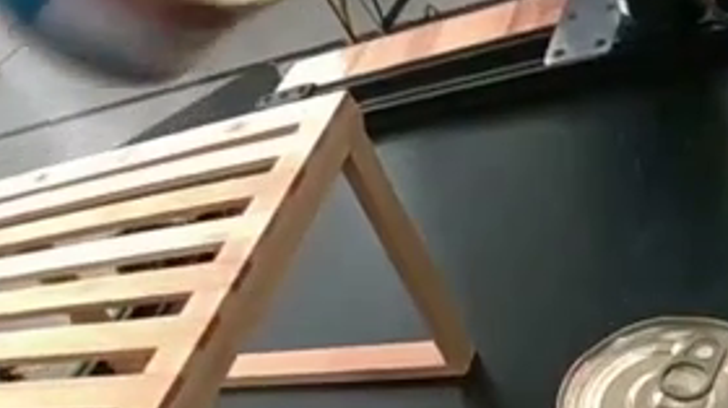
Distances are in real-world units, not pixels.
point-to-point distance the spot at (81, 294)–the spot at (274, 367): 8 in
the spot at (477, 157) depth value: 24 in
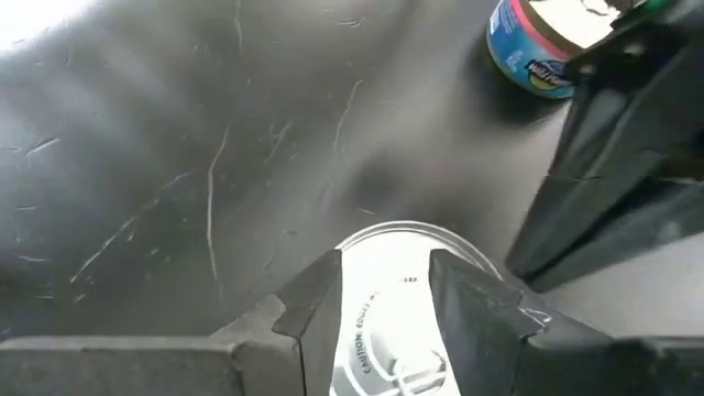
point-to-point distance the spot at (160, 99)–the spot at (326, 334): 6 in
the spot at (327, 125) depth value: 7 in
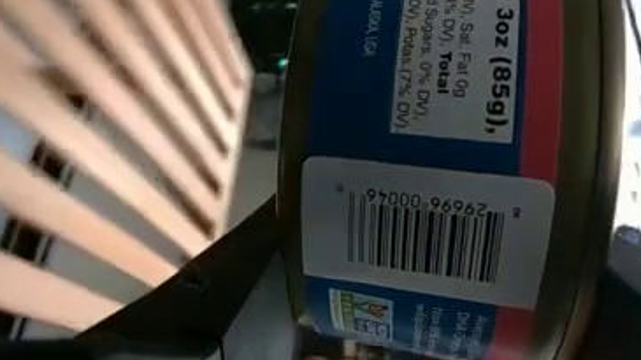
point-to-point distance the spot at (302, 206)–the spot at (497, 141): 1 in
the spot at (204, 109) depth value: 13 in
